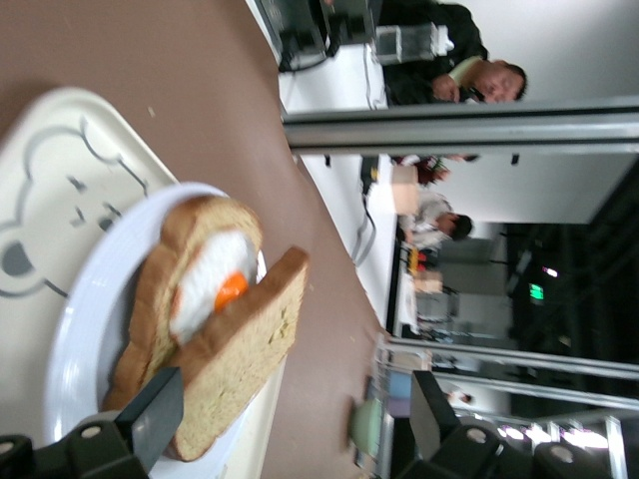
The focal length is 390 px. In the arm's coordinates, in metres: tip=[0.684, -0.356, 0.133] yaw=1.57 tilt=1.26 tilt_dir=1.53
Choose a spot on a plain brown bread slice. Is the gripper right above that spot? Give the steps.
Plain brown bread slice: pixel (230, 359)
Spot straight below the gripper: (60, 354)
Gap right in the image ≈ 0.065 m
Gap up in the image ≈ -0.023 m
Image right, in the arm's axes = (cos(yaw), sin(yaw)) = (cos(1.57), sin(1.57)) = (0.001, 1.000)
Image up, in the arm's axes = (-sin(yaw), cos(yaw)) = (-1.000, 0.001)
Move = gap right × image right + gap up × image up = 0.065 × (0.001, 1.000) + (-0.023) × (-1.000, 0.001) = (0.023, 0.065) m
Goal = tip + move = (0.684, -0.356) + (0.023, 0.065) = (0.707, -0.291) m
Length of the move = √(0.023² + 0.065²) = 0.069 m
Lined up (within 0.02 m)? 0.069 ≥ 0.02, so no
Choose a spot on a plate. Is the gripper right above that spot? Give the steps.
Plate: pixel (92, 334)
Spot straight below the gripper: (60, 354)
Gap right in the image ≈ -0.008 m, ignoring height (the point only appears right of the landing spot because of the viewpoint)
Gap up in the image ≈ 0.017 m
Image right, in the arm's axes = (cos(yaw), sin(yaw)) = (cos(1.57), sin(1.57)) = (0.001, 1.000)
Image up, in the arm's axes = (-sin(yaw), cos(yaw)) = (-1.000, 0.001)
Move = gap right × image right + gap up × image up = -0.008 × (0.001, 1.000) + 0.017 × (-1.000, 0.001) = (-0.017, -0.008) m
Goal = tip + move = (0.684, -0.356) + (-0.017, -0.008) = (0.667, -0.364) m
Length of the move = √((-0.017)² + (-0.008)²) = 0.019 m
Lined up (within 0.02 m)? 0.019 < 0.02, so yes
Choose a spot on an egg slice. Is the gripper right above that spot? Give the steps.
Egg slice: pixel (221, 271)
Spot straight below the gripper: (60, 354)
Gap right in the image ≈ 0.072 m
Gap up in the image ≈ 0.034 m
Image right, in the arm's axes = (cos(yaw), sin(yaw)) = (cos(1.57), sin(1.57)) = (0.001, 1.000)
Image up, in the arm's axes = (-sin(yaw), cos(yaw)) = (-1.000, 0.001)
Move = gap right × image right + gap up × image up = 0.072 × (0.001, 1.000) + 0.034 × (-1.000, 0.001) = (-0.034, 0.072) m
Goal = tip + move = (0.684, -0.356) + (-0.034, 0.072) = (0.650, -0.284) m
Length of the move = √((-0.034)² + 0.072²) = 0.080 m
Lined up (within 0.02 m)? 0.080 ≥ 0.02, so no
